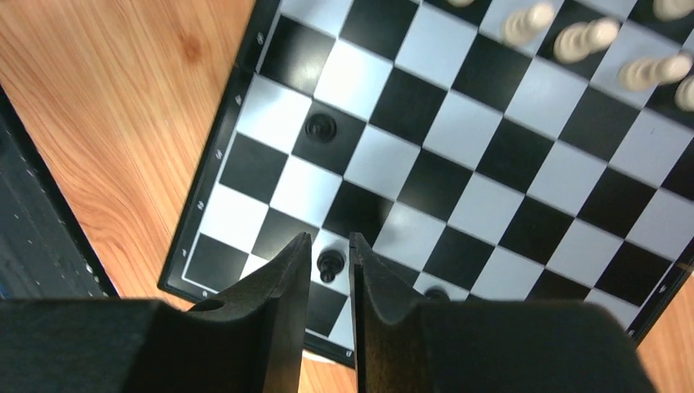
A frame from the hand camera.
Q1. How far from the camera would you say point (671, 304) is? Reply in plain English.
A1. Roughly 8.6 in.

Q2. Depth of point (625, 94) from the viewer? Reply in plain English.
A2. Point (625, 94) sits about 7.0 in away.

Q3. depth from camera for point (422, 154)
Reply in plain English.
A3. Its depth is about 7.4 in.

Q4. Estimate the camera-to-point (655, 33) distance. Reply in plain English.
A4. It's about 6.7 in away.

